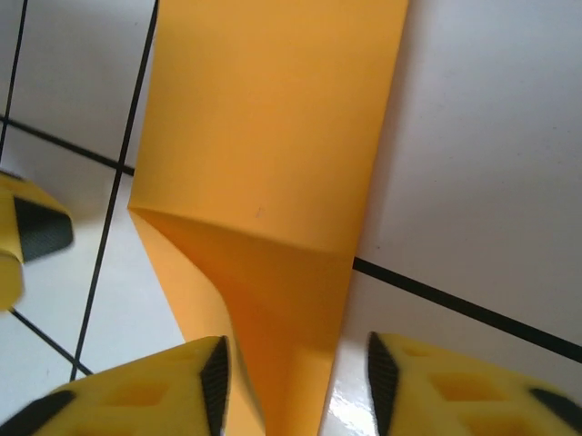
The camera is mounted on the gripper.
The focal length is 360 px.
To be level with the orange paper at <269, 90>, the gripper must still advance 66 mm.
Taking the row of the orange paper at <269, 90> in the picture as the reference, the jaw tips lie below it.
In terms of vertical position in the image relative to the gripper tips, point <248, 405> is further down.
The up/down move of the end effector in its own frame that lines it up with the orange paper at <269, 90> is 57 mm up.
